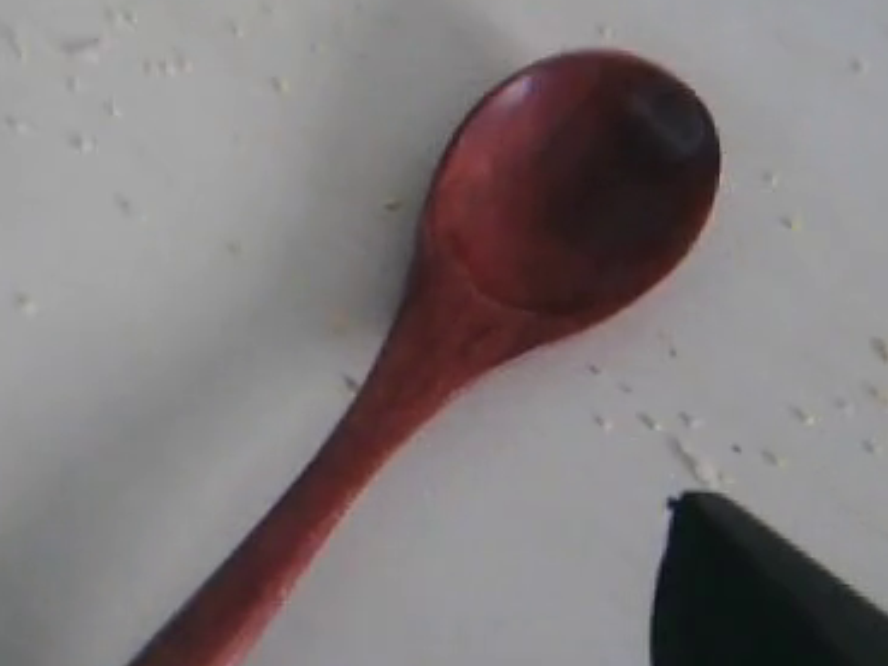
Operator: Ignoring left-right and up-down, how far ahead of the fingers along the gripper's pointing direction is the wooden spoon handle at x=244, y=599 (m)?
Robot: 0.037 m
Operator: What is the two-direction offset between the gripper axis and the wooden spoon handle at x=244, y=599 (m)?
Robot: left 0.010 m, down 0.031 m
